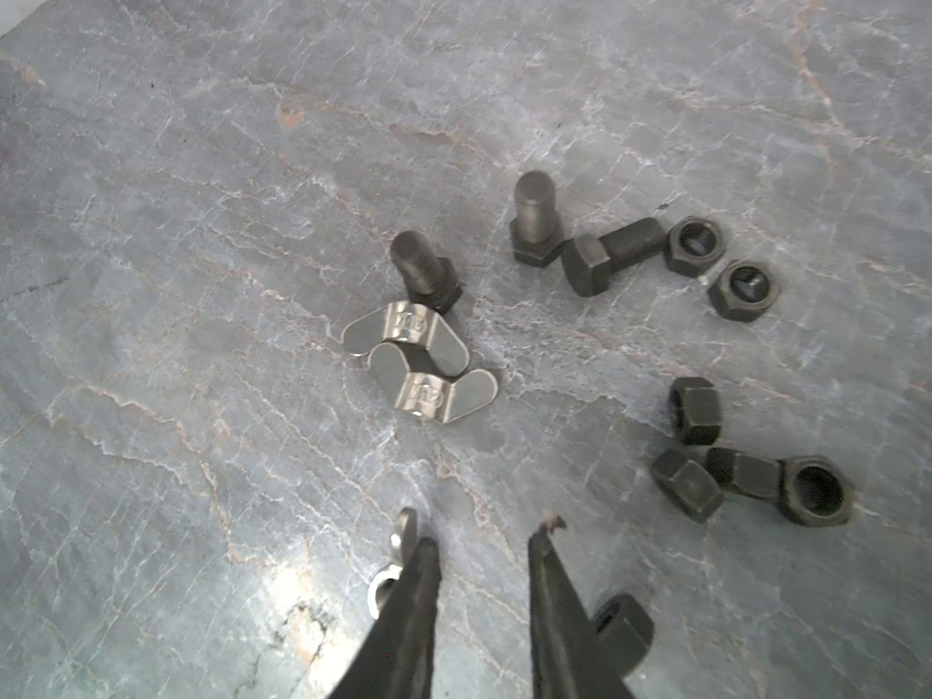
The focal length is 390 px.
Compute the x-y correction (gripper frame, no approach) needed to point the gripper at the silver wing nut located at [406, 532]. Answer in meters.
Go 0.03 meters to the left and 0.05 meters down.
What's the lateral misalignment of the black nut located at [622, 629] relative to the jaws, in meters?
Roughly 0.05 meters to the right.
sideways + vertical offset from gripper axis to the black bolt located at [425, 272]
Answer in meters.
In the gripper frame, pointing the fingers straight at the black bolt located at [425, 272] calls for a shift of 0.02 meters to the left and 0.04 meters up.
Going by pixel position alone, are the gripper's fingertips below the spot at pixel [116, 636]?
No.
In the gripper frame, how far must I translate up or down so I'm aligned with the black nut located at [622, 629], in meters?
For the arm to point straight at the black nut located at [622, 629], its up/down shift in the end effector's frame is 0.05 meters down.
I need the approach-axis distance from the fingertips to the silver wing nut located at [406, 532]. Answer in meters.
Still 0.05 meters.
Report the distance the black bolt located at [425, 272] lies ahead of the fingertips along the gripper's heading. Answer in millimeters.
Around 91 millimeters to go.
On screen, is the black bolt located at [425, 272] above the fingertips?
Yes.
